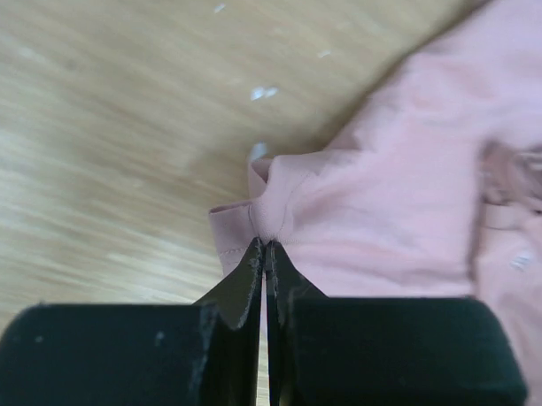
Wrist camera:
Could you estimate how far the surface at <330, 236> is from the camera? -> 27.3 cm
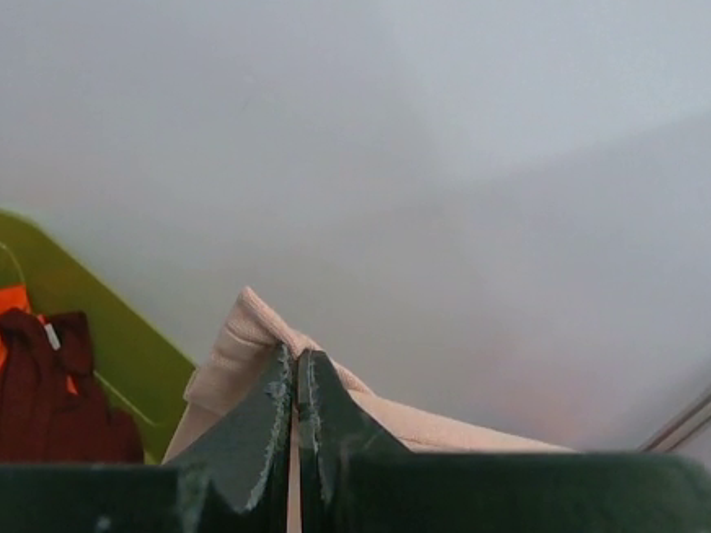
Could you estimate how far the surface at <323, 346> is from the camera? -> 83.8 cm
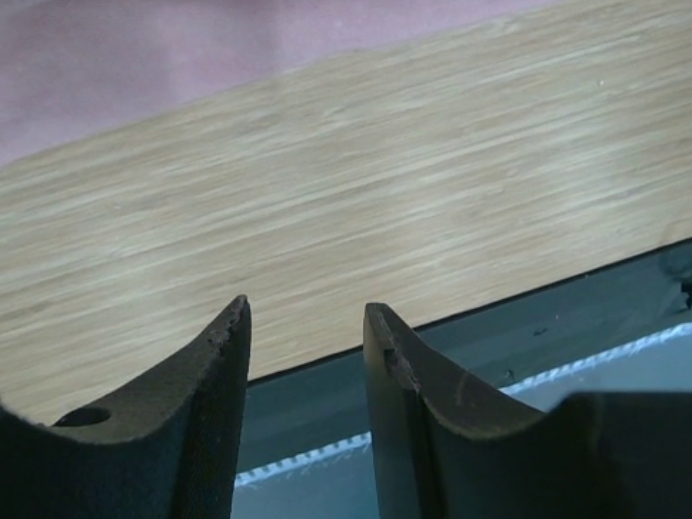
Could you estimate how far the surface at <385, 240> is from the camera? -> 29.0 cm
